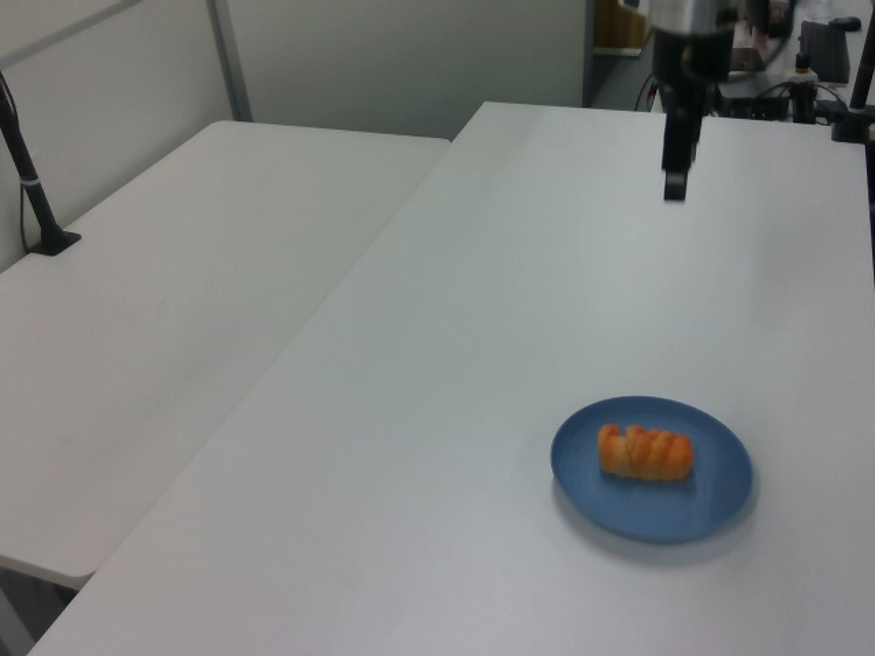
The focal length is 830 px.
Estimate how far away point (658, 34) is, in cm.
81.3
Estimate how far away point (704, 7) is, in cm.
75.3
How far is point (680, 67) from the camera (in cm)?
79.8
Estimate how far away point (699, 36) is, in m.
0.781
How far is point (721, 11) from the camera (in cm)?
75.7
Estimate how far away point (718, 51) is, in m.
0.787
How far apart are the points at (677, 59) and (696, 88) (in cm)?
3.4
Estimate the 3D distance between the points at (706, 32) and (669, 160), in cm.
12.2
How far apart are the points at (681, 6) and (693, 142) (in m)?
0.135
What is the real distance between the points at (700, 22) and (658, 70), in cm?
6.7
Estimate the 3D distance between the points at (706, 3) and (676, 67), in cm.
6.6
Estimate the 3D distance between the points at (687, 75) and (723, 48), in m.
0.040
